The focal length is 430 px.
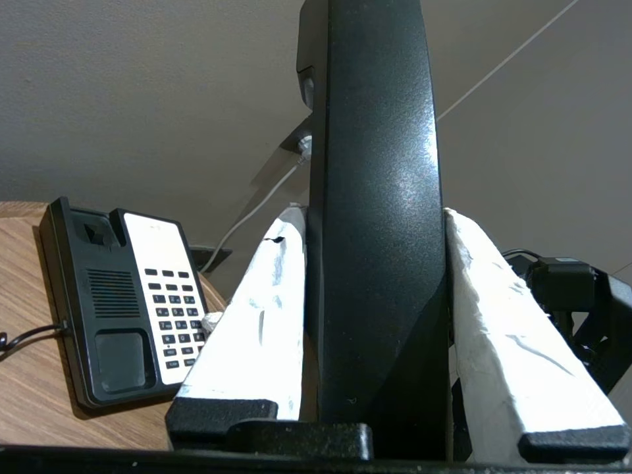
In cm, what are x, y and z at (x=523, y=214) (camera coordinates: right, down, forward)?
(41.2, -4.5, 83.0)

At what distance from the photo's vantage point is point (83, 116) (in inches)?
19.78

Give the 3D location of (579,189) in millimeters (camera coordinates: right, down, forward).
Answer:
(495, -90, 778)

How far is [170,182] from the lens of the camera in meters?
0.680

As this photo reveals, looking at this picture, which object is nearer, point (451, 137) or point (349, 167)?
point (349, 167)

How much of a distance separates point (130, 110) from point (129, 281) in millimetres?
218

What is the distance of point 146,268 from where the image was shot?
47.3cm

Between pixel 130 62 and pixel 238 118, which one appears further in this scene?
pixel 238 118

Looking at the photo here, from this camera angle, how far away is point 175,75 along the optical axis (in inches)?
20.71

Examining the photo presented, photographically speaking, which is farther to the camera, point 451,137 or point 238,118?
point 451,137

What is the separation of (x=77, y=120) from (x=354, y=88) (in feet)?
1.598

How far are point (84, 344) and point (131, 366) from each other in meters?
0.049

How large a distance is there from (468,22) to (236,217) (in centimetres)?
57.0

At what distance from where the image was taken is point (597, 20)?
0.821 metres

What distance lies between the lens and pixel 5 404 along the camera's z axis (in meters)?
0.347

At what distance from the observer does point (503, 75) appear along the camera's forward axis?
2.978 ft

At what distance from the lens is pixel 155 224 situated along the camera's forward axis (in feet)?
1.691
